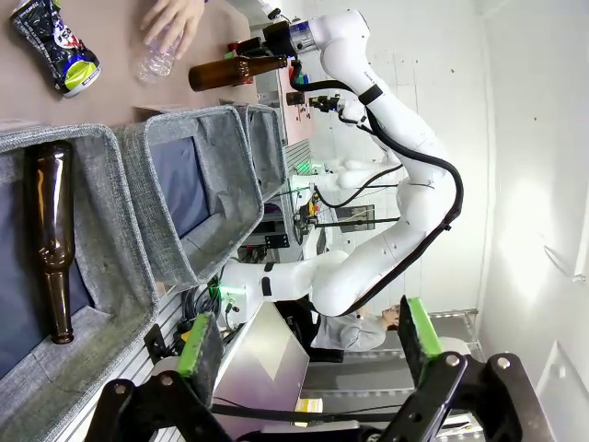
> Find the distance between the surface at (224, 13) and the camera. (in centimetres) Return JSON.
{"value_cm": 74}
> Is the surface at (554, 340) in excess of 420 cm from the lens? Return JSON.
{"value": false}
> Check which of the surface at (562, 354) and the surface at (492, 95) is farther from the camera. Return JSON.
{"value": "surface at (492, 95)"}
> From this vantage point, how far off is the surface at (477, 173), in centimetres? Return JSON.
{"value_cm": 316}
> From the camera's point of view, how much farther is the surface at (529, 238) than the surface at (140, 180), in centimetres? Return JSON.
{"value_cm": 205}
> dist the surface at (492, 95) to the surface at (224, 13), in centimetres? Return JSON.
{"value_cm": 313}
